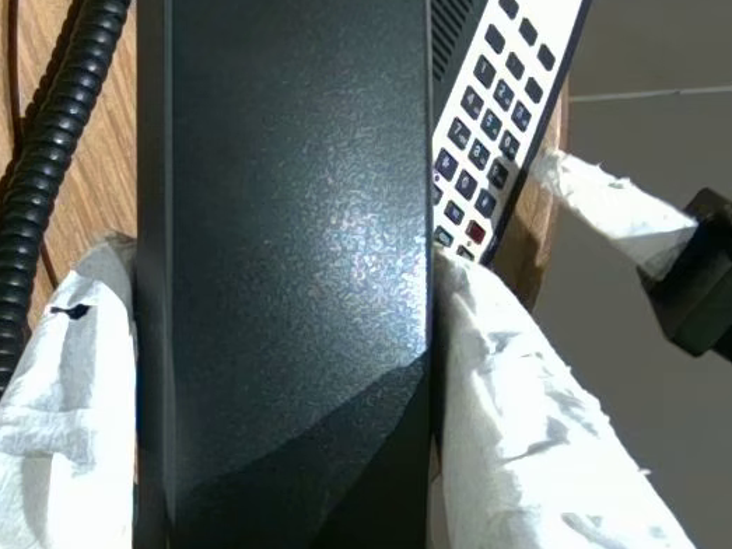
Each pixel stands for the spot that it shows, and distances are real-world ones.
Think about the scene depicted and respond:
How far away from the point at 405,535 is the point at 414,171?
39 millimetres

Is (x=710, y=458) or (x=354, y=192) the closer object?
(x=354, y=192)

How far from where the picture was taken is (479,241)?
41.4 cm

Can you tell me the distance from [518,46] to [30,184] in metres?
0.236

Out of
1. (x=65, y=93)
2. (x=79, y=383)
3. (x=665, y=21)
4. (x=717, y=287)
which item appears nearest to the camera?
(x=79, y=383)

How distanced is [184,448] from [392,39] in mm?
49

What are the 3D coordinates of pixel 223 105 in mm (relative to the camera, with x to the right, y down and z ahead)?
(-15, -18, 97)

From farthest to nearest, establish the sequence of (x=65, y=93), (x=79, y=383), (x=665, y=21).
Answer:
(x=665, y=21) → (x=65, y=93) → (x=79, y=383)

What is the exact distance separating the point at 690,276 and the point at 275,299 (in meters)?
0.346

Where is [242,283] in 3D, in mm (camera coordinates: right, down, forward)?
(-13, 1, 97)

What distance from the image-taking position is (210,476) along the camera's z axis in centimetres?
9.5

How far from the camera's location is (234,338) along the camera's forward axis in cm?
9.6

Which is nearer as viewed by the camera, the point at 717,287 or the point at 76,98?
the point at 76,98

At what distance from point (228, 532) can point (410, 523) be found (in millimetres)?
19

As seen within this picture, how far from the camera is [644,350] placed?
109.4 cm

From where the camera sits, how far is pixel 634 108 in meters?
1.167

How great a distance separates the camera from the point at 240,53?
98 millimetres

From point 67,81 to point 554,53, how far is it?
245mm

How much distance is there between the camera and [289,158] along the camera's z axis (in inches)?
3.88

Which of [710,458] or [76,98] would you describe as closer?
[76,98]

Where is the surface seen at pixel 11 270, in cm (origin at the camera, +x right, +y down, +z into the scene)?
(-10.0, -0.1, 25.1)

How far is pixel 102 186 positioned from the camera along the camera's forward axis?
296 millimetres

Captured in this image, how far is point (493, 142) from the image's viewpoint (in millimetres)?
410
